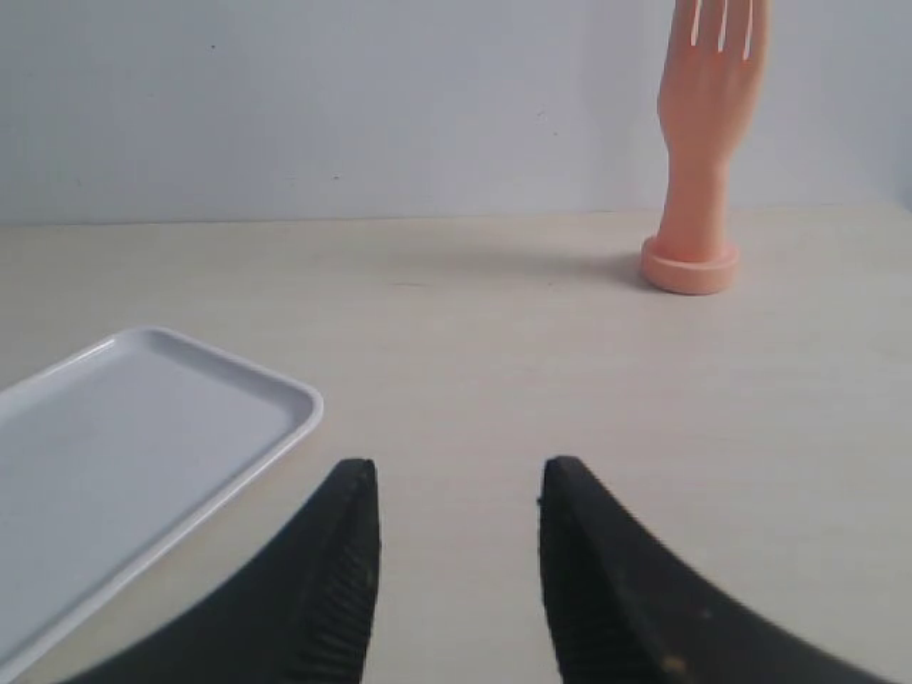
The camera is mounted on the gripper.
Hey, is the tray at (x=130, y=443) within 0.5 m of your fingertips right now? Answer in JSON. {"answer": true}
